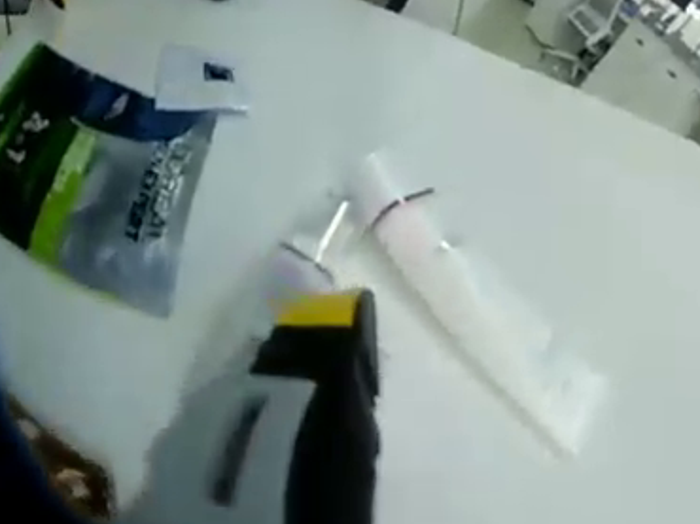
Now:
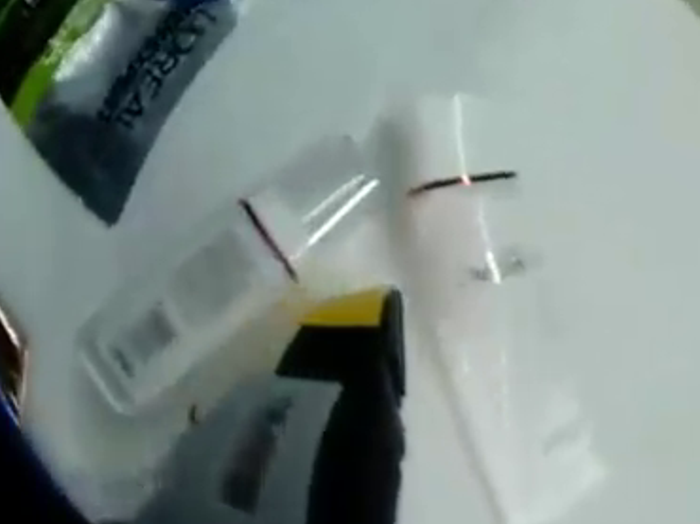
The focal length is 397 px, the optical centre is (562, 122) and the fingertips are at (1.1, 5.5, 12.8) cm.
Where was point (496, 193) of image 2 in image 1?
[428, 204]
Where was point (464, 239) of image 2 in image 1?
[417, 238]
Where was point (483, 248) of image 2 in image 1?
[433, 242]
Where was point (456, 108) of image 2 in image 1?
[374, 158]
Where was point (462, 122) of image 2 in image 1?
[381, 164]
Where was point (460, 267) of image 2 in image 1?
[424, 259]
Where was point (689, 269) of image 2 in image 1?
[609, 233]
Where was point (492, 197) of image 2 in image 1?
[426, 207]
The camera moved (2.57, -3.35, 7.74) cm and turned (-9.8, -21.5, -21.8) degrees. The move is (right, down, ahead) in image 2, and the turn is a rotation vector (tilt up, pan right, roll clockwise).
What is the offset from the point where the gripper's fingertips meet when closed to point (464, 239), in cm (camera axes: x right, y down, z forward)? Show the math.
Match in image 1: (417, 238)
Lens distortion: noticeable, but triangulation still works here
Without the rotation = (417, 238) rotated by (9.8, 21.5, 21.8) degrees = (554, 133)
Disparity in y = 133 - 239 = -106 px
Pixels from centre = 133 - 122 = 11 px
Depth = (focal length * move down - pixels from centre * move ahead) / disparity = (397 * (-3.35) - 11 * 7.74) / (-106) = (-1329.95 - 85.14) / (-106) = -1415.09 / (-106) = 13.3 cm
Right of the camera: about -3.5 cm
Down from the camera: about 4.2 cm
From the fingertips = (right, down, depth) - fingertips = (-3.5, 4.2, 13.3) - (1.1, 5.5, 12.8) = (-4.6, -1.3, 0.5) cm
Between the fingers? maybe
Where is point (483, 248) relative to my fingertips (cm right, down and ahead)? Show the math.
Match in image 1: (433, 242)
Lens distortion: small
Without the rotation = (433, 242) rotated by (9.8, 21.5, 21.8) degrees = (565, 143)
Disparity in y = 143 - 248 = -105 px
Pixels from centre = 143 - 122 = 21 px
Depth = (focal length * move down - pixels from centre * move ahead) / disparity = (397 * (-3.35) - 21 * 7.74) / (-105) = (-1329.95 - 162.54) / (-105) = -1492.49 / (-105) = 14.2 cm
Right of the camera: about -3.0 cm
Down from the camera: about 4.8 cm
From the fingertips = (right, down, depth) - fingertips = (-3.0, 4.8, 14.2) - (1.1, 5.5, 12.8) = (-4.1, -0.7, 1.4) cm
Between the fingers? maybe
